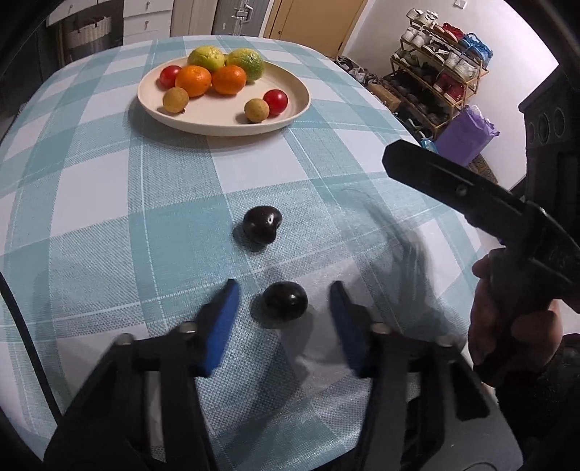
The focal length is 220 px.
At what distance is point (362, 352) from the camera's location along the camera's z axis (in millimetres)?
69

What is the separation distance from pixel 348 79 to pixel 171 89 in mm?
414

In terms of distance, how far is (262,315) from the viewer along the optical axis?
143 mm

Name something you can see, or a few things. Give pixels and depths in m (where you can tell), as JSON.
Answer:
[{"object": "bench", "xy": [109, 203], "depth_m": 0.144}, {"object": "cream oval plate", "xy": [290, 112]}]

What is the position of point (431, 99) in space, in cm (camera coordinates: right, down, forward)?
(122.1, -106.5, 132.4)

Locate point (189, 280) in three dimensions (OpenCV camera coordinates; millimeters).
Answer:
(-65, 37, 140)

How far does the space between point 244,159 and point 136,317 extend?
0.541 feet

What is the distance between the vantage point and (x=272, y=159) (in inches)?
8.43

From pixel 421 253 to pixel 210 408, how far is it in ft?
0.820

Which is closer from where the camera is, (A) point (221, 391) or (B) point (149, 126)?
(A) point (221, 391)

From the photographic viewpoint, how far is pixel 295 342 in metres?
0.139

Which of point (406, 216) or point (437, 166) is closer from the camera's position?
point (437, 166)

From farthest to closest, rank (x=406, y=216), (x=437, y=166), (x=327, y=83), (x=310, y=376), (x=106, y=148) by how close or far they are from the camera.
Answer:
(x=327, y=83) → (x=406, y=216) → (x=106, y=148) → (x=310, y=376) → (x=437, y=166)

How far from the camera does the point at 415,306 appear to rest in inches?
7.15

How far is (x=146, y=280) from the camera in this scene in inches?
5.10

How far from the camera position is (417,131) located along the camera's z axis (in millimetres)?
1474

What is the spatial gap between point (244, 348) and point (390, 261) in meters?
0.154

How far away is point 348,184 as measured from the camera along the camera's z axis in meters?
0.231
